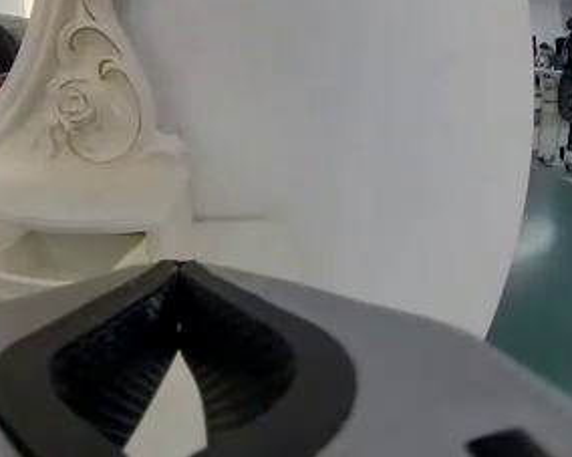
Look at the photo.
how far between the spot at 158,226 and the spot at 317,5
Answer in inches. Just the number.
12.7
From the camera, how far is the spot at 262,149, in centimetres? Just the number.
39.7
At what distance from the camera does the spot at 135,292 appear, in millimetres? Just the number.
88
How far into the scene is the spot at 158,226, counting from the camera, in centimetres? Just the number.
25.5
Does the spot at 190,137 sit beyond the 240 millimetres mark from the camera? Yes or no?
yes
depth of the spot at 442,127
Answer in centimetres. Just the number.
41.6
